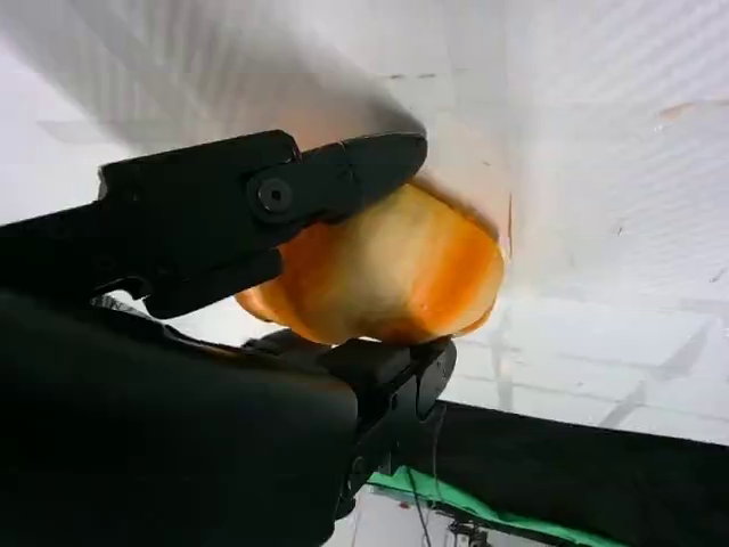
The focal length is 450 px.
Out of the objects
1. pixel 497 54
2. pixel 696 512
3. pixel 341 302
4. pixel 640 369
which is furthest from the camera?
pixel 696 512

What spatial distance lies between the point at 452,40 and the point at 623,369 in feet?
0.773

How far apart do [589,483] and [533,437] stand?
99 mm

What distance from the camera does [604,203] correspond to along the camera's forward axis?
130 mm

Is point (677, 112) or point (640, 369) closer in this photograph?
point (677, 112)

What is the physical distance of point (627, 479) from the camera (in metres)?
0.653

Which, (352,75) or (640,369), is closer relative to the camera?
(352,75)

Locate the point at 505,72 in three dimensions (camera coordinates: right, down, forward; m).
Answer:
(0.031, -0.046, 0.099)

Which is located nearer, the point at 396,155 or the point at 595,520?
the point at 396,155

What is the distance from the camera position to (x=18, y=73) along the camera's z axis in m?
0.145

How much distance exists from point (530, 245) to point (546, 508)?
26.11 inches

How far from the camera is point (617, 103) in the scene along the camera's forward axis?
0.324ft

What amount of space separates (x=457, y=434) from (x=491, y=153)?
0.710 metres

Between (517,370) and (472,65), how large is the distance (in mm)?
262

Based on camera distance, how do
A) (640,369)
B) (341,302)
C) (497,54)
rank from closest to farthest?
(497,54), (341,302), (640,369)

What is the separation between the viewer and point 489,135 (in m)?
0.117

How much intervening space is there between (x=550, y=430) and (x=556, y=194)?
0.686 m

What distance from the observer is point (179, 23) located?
10.9 centimetres

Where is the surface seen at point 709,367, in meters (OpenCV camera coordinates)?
(0.175, 0.046, 0.225)

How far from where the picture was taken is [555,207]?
0.453ft

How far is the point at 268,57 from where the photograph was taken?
0.368ft

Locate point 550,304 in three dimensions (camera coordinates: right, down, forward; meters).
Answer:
(0.085, 0.012, 0.203)

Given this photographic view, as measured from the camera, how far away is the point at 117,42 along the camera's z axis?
12.1 cm
